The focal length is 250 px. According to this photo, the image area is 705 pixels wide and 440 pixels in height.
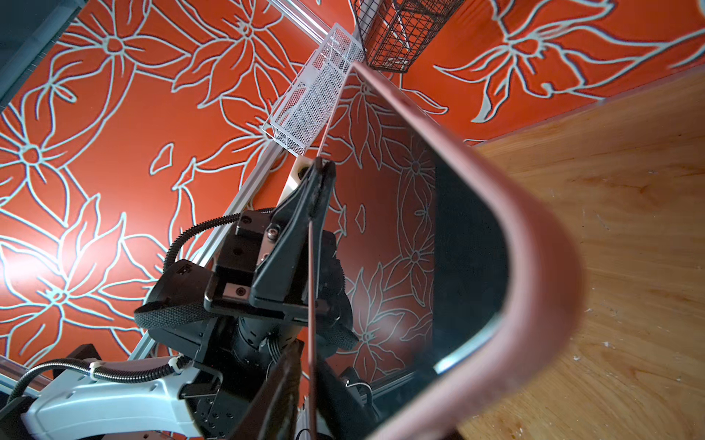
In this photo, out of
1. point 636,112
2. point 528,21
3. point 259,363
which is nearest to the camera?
point 259,363

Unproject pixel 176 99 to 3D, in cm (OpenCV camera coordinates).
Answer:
(-41.1, -26.1, 60.6)

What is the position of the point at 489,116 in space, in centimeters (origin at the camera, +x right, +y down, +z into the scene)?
(33.5, -20.9, 57.0)

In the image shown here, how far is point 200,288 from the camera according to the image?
0.694 ft

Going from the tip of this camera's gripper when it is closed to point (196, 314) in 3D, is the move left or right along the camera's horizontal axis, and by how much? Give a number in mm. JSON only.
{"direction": "left", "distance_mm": 114}

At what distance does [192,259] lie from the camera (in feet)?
1.974

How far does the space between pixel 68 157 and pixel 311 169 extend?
0.747 m

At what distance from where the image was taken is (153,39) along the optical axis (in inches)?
23.40

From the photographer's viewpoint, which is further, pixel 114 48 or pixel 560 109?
pixel 114 48

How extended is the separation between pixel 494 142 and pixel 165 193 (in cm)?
79.5

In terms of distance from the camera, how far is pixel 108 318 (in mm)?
583

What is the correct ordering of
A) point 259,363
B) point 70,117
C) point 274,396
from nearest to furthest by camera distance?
point 274,396 → point 259,363 → point 70,117

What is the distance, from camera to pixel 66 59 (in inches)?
22.04

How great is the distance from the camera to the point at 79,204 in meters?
0.568

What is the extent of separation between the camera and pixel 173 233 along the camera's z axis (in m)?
0.608

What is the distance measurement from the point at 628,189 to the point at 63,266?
1014mm

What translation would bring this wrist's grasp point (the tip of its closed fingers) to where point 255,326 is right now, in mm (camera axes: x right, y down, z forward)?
(-66, 30, 92)

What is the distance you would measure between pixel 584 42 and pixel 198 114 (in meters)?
0.758

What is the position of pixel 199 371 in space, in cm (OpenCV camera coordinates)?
(-13.1, 13.5, 22.3)

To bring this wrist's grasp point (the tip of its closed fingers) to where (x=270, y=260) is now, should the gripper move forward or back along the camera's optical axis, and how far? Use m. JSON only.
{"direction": "forward", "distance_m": 0.046}

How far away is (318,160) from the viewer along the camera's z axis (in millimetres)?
136

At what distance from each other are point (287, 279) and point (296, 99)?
448mm

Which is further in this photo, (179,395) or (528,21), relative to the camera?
(528,21)

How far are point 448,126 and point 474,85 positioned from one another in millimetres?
165

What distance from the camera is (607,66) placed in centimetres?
36.3

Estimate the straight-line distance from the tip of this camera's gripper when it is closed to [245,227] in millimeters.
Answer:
117

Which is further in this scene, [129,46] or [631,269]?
[129,46]
